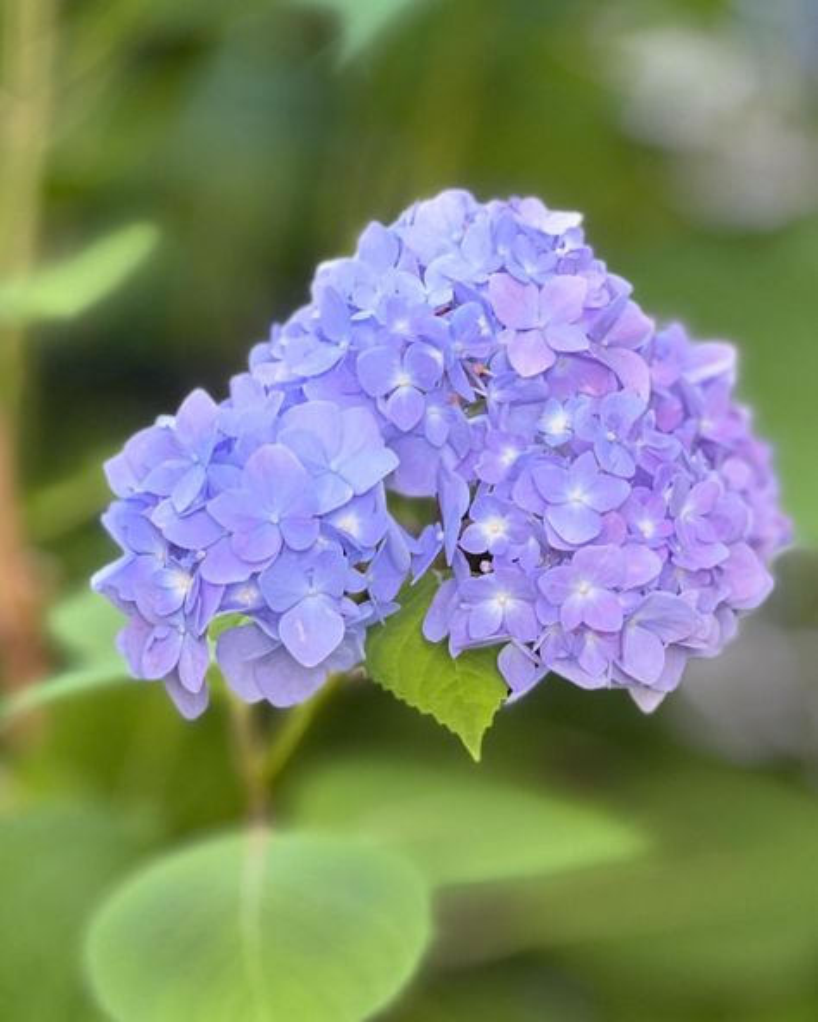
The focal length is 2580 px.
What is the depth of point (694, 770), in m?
0.840
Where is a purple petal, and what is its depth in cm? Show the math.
Location: (311, 630)
Edge pixels: (299, 662), (325, 598)
Apparent span = √((325 − 299)² + (662 − 598)²) = 69 px
True span ≈ 1.3 cm
Depth = focal length × true span / apparent span = 2580 × 1.3 / 69 = 48.6 cm
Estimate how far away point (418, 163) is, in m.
0.889
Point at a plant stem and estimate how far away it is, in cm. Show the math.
Location: (271, 751)
Edge pixels: (251, 822), (330, 675)
Apparent span = √((330 − 251)² + (822 − 675)²) = 167 px
True span ≈ 4.2 cm
Depth = focal length × true span / apparent span = 2580 × 4.2 / 167 = 64.9 cm
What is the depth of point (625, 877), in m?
0.803
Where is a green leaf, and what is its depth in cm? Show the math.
Location: (461, 822)
Edge pixels: (295, 794), (641, 850)
Apparent span = √((641 − 295)² + (850 − 794)²) = 351 px
True span ≈ 9.8 cm
Depth = focal length × true span / apparent span = 2580 × 9.8 / 351 = 72.0 cm
